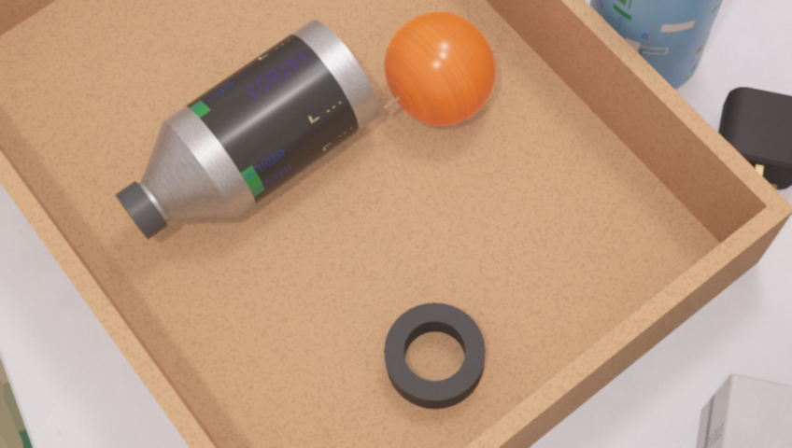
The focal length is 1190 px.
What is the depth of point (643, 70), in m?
0.612
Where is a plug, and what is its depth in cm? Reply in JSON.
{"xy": [760, 132], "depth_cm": 64.2}
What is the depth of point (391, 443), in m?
0.617
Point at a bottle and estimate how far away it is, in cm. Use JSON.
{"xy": [252, 132], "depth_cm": 61.9}
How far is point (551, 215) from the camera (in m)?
0.661
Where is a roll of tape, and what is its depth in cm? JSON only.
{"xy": [420, 326], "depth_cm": 62.3}
